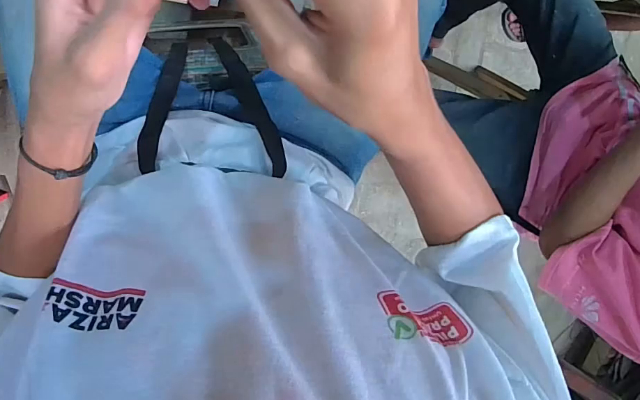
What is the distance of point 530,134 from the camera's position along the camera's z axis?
0.685 metres

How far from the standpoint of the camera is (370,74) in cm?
15.2

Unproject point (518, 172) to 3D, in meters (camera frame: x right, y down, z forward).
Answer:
(0.330, -0.032, 0.654)

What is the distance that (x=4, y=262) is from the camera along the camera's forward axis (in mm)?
251

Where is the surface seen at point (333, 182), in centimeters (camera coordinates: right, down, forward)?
(1.4, -1.8, 46.9)

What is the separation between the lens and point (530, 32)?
0.655 metres

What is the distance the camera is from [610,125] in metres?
0.556

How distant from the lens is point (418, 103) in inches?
7.45

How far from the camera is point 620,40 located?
4.681 ft

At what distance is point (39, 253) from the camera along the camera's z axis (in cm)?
24.9

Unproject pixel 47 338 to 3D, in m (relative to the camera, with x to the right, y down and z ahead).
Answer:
(-0.134, 0.078, 0.181)

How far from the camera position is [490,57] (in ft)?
3.968
